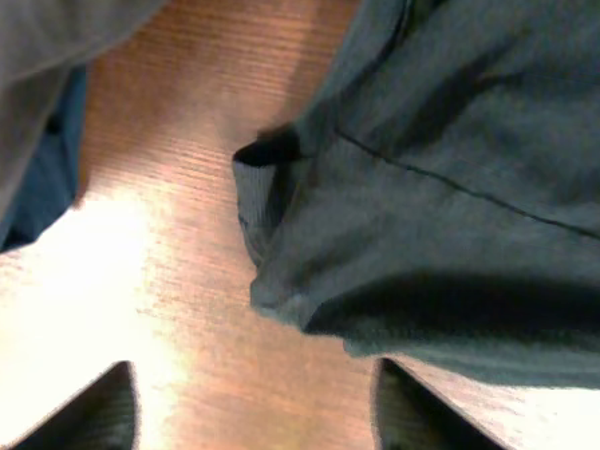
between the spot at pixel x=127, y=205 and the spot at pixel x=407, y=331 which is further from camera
the spot at pixel x=127, y=205
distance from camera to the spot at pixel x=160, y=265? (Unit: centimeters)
18 cm
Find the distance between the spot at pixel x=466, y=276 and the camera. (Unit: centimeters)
13 cm
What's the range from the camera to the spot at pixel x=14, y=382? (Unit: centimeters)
24 cm
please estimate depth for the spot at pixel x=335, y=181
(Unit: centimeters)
12 cm
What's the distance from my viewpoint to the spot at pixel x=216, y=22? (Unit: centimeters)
13 cm
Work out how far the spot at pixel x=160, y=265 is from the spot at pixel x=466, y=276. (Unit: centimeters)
12 cm
